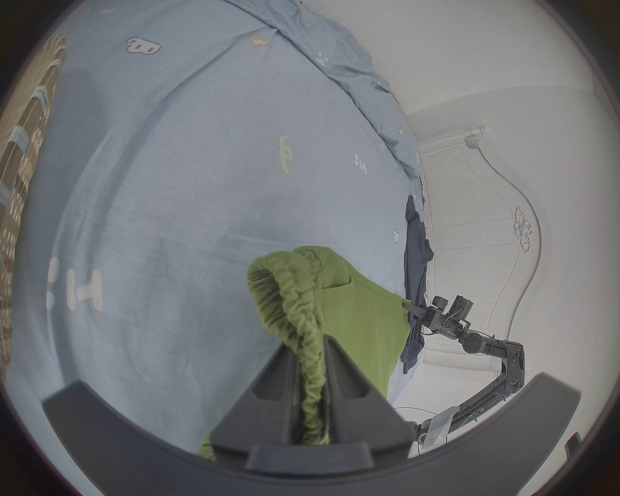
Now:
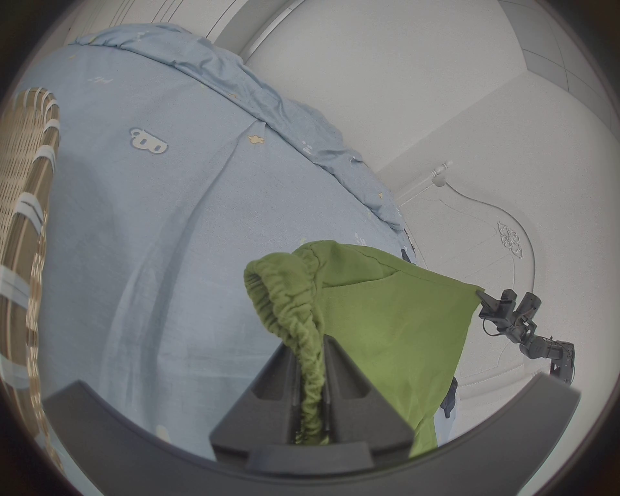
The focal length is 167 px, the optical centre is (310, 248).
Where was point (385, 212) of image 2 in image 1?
[402, 151]
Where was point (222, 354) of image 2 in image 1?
[167, 216]
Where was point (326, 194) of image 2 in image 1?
[332, 107]
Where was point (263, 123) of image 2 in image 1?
[273, 30]
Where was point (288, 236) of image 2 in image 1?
[268, 129]
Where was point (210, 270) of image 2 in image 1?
[174, 143]
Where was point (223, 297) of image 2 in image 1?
[181, 167]
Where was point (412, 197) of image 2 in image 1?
[438, 150]
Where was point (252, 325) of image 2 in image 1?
[203, 197]
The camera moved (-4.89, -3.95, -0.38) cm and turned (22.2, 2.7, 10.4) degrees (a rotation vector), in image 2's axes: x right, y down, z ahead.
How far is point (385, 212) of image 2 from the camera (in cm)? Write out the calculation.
Match in image 1: (402, 151)
Lens distortion: too large to triangulate
Depth ≈ 65.7 cm
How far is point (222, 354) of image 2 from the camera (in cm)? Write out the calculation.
Match in image 1: (167, 216)
Lens distortion: too large to triangulate
Depth ≈ 9.6 cm
